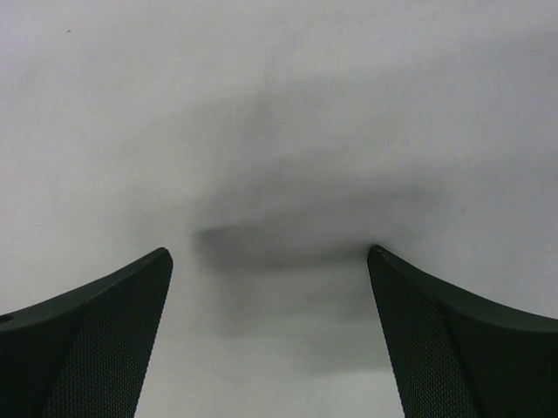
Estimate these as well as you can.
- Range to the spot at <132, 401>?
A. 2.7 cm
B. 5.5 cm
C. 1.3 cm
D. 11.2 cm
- D
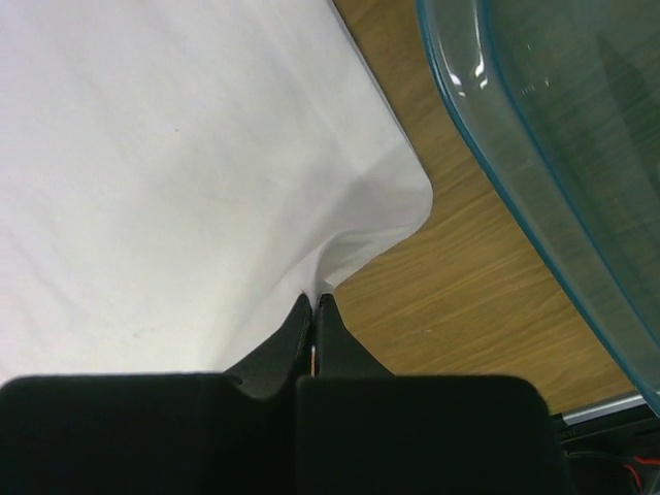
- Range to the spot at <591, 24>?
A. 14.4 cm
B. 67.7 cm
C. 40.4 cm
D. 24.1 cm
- A
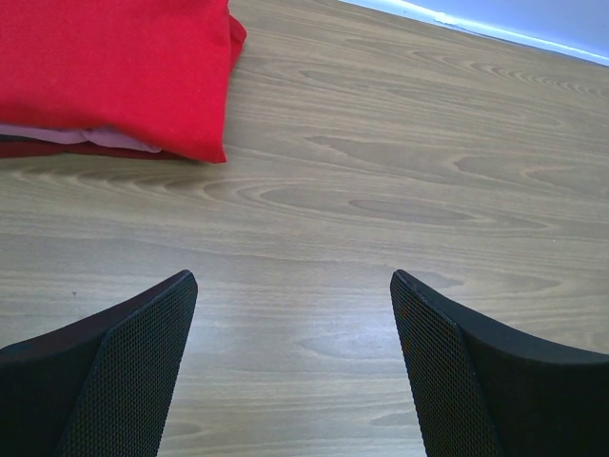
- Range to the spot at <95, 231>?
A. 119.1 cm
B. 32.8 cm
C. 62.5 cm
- B
